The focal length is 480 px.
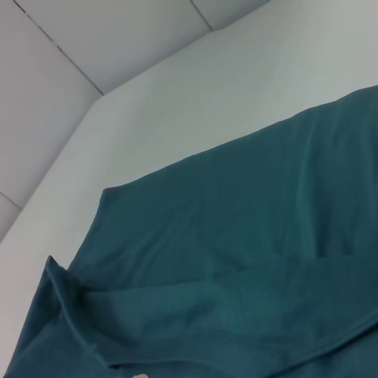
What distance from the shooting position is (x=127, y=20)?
1.048m

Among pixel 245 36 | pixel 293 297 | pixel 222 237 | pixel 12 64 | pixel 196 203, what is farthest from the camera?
pixel 12 64

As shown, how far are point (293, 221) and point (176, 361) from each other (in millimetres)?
161

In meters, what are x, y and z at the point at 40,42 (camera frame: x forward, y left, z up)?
(1.154, 0.346, 0.343)

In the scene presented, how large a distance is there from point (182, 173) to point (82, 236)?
20.0 centimetres

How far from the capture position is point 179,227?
0.561 m

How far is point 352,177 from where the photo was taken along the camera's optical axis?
1.383ft

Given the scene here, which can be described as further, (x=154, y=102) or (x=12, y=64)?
(x=12, y=64)

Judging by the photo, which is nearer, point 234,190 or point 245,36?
point 234,190

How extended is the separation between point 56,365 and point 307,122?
0.386 metres

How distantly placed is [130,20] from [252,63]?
406 mm

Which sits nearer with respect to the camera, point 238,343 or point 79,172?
point 238,343

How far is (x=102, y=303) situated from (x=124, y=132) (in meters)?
0.445

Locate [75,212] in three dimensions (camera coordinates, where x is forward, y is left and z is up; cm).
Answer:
(82.1, 19.0, -4.1)

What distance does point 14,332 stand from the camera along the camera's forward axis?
67.4cm

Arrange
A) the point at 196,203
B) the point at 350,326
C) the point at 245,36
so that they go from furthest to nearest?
the point at 245,36
the point at 196,203
the point at 350,326

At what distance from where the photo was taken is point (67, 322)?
0.584 m

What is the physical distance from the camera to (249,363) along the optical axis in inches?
14.12

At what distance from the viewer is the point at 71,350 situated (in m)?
0.538

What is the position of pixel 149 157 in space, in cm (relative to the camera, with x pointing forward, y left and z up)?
(77.3, 6.4, 5.1)

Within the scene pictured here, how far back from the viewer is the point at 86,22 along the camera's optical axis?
109.6cm

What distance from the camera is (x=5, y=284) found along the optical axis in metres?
0.818

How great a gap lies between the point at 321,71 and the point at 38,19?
784 millimetres
